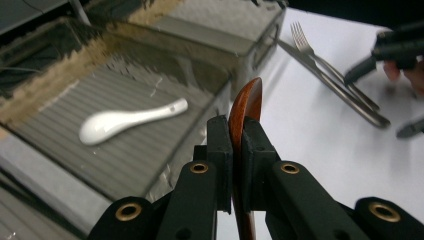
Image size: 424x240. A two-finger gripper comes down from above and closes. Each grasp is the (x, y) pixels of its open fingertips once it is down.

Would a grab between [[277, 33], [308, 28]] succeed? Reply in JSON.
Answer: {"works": true}

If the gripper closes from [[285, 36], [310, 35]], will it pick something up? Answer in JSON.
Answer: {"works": true}

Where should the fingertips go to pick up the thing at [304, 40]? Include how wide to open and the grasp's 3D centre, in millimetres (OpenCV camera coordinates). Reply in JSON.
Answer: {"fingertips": [[287, 34], [306, 34]], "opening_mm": 35, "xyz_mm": [149, -150, 379]}

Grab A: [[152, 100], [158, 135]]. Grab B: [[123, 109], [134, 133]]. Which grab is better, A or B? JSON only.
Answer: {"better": "B", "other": "blocked"}

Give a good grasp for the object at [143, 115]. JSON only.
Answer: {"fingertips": [[132, 109], [140, 131]]}

